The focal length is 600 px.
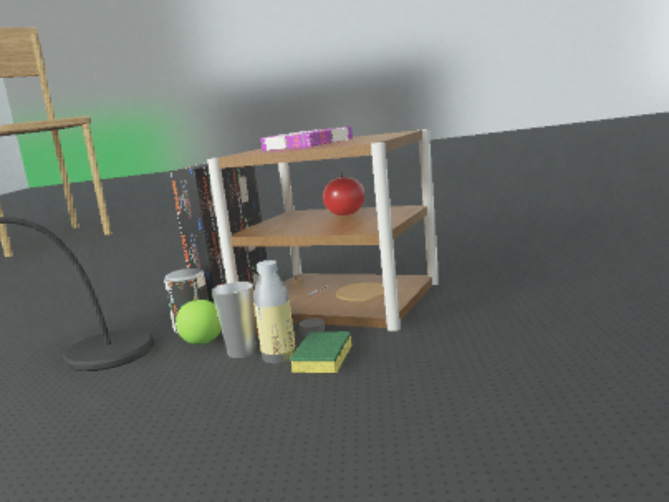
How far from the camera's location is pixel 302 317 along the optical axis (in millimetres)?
1093

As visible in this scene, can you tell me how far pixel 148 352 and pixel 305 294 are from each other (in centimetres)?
33.7

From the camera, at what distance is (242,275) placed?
1246mm

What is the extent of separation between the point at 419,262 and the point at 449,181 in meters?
1.37

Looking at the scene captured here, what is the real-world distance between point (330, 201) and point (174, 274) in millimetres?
327

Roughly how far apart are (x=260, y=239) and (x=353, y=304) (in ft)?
0.69

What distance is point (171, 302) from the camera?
3.570ft

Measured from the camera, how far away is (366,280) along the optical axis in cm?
125.9

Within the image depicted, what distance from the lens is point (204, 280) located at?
110.4cm

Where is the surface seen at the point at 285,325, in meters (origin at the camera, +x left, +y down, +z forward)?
(0.076, 0.115, 0.921)

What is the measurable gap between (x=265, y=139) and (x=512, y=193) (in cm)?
132.9

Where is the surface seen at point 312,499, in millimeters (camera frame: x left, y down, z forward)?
(22, 246, 588)

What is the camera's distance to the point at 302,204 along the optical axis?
2540mm

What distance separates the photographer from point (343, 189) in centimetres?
115.9

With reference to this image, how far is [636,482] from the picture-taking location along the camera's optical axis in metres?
0.57

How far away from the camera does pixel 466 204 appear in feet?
6.90

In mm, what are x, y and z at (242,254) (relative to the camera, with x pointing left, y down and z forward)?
(193, 7, 1247)
